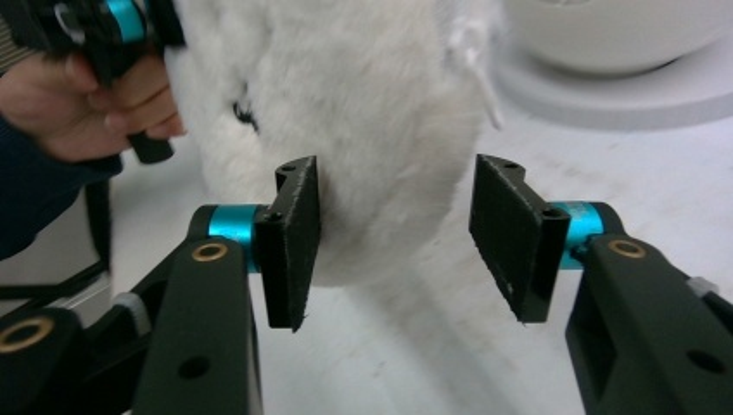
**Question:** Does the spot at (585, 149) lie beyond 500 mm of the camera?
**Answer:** No

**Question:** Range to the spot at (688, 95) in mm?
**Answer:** 179 mm

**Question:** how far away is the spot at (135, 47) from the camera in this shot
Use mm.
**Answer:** 212 mm

